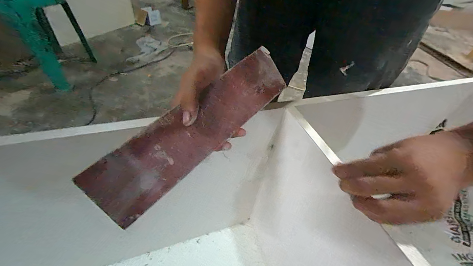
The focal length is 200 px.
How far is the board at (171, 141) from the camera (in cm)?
26.6
